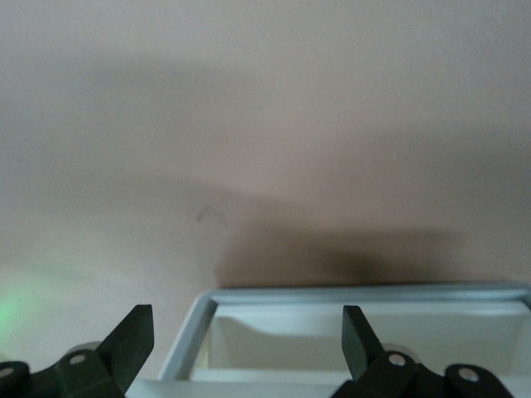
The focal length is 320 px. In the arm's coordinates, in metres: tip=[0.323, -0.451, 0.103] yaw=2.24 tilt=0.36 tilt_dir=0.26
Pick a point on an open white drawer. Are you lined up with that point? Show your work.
Open white drawer: at (348, 292)
Going straight down, the gripper lands at: (275, 222)
Gap right in the picture ≈ 0.065 m
Gap up in the picture ≈ -0.059 m
Picture right, in the arm's axes = (cos(yaw), sin(yaw)) = (cos(2.24), sin(2.24)) = (-0.620, 0.784)
Picture up, in the arm's axes = (-sin(yaw), cos(yaw)) = (-0.784, -0.620)
Move = gap right × picture right + gap up × picture up = 0.065 × (-0.620, 0.784) + (-0.059) × (-0.784, -0.620) = (0.006, 0.088) m
New position = tip + move = (0.323, -0.451) + (0.006, 0.088) = (0.329, -0.363) m
Length of the move = √(0.006² + 0.088²) = 0.088 m
Lined up (within 0.02 m)? 0.088 ≥ 0.02, so no
